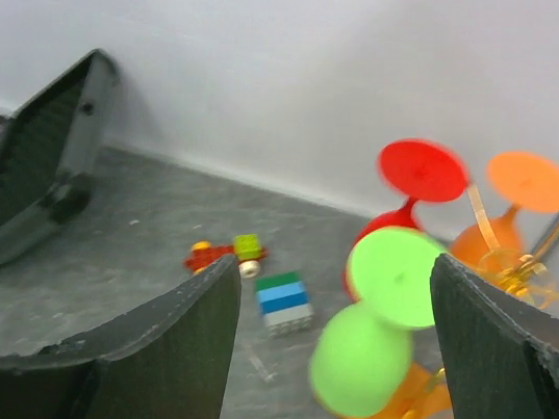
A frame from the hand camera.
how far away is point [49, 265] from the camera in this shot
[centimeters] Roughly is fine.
69 cm
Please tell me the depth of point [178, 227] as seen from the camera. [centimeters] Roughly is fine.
75 cm
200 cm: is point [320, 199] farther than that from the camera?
No
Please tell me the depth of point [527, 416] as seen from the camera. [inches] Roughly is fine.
3 in
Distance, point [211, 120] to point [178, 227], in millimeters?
194 mm
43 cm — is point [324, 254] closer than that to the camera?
No
